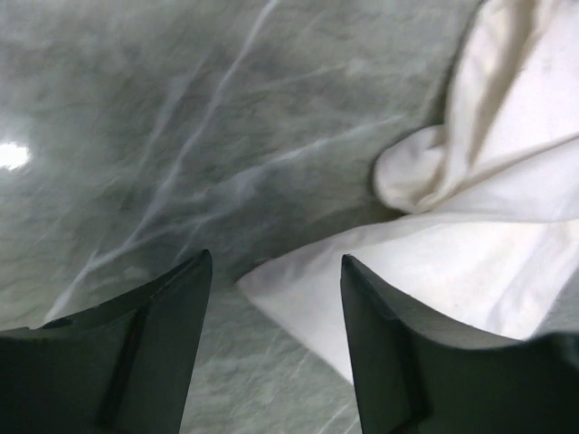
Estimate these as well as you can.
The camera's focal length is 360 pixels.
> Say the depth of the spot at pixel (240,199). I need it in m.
0.147 m, roughly.
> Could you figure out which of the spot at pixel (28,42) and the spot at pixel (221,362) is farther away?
The farther one is the spot at pixel (221,362).
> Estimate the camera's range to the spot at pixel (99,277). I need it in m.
The spot at pixel (99,277) sits about 0.135 m away.
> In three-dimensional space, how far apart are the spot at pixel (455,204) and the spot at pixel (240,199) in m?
Around 0.106 m.
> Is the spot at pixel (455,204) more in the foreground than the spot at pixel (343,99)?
No.
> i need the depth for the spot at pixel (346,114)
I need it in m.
About 0.152 m from the camera.
